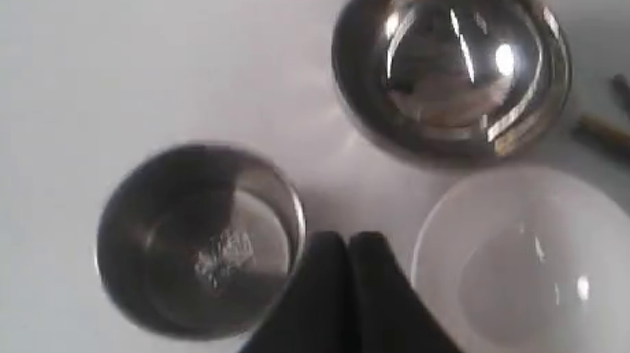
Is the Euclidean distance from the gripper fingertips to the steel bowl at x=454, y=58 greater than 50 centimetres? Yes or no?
No.
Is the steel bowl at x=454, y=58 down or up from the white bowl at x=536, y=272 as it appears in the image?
Up.
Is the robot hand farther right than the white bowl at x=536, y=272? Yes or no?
No.
